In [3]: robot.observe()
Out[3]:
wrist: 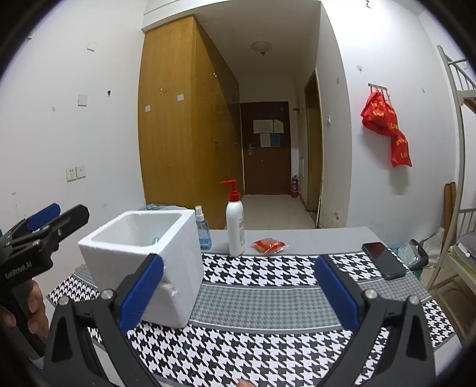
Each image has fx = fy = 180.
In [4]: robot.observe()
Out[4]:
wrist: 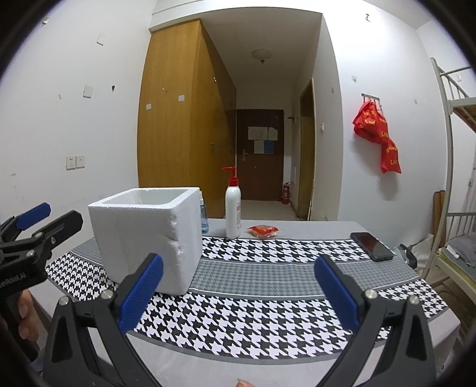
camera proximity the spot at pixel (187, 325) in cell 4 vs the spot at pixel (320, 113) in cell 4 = spot at pixel (187, 325) in cell 4
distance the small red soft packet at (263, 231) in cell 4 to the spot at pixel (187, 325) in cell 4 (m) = 0.350
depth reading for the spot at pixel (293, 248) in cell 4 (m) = 0.454
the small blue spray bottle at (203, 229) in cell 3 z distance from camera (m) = 0.514
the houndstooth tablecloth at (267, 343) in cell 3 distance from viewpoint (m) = 0.221
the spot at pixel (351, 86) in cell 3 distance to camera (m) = 0.985
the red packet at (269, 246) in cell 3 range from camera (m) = 0.479
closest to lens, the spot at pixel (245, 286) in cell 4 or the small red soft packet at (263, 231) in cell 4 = spot at pixel (245, 286) in cell 4
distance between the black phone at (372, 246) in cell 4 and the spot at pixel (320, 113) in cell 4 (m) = 1.774
